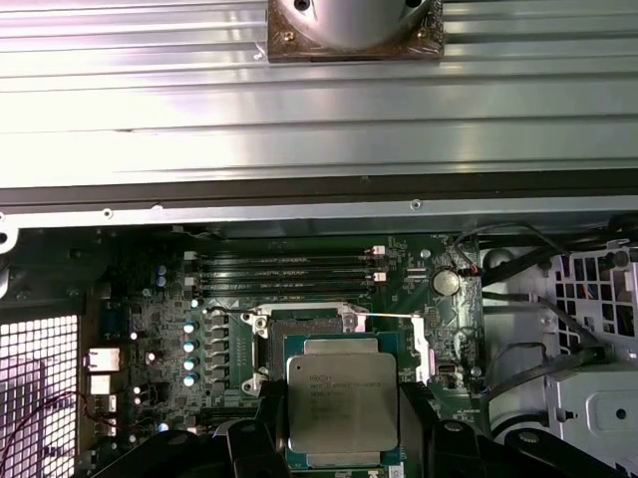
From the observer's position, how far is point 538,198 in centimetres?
17.0

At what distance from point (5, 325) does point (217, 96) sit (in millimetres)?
242

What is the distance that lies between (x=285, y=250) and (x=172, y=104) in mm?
174

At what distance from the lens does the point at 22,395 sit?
0.23m

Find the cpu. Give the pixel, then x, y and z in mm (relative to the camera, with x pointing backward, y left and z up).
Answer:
(339, 404), at (-154, -8, -63)

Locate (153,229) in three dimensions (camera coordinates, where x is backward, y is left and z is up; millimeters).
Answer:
(-276, 117, 10)

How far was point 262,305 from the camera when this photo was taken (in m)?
0.32

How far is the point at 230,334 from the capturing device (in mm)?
318

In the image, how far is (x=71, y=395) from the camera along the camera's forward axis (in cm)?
27.7

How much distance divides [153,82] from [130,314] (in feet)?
0.69

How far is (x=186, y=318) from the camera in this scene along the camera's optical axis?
0.32 metres

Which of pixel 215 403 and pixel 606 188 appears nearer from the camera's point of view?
pixel 606 188

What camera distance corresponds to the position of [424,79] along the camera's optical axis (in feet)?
1.16

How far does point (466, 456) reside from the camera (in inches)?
3.55

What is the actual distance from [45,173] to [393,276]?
322mm

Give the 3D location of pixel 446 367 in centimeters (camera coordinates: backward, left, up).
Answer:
(-30.3, -9.8, -9.5)

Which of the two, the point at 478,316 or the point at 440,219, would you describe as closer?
the point at 440,219
